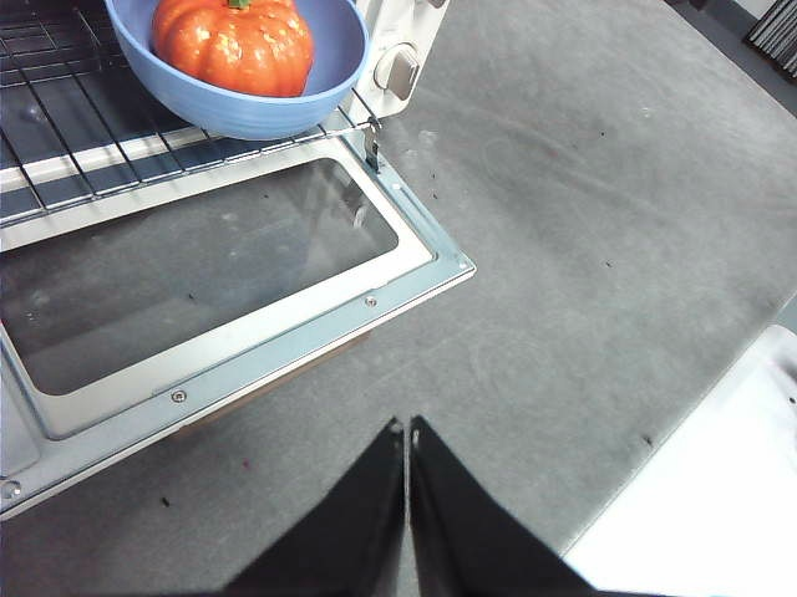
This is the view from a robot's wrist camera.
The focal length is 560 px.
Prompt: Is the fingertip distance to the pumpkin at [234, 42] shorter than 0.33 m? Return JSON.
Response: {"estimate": true}

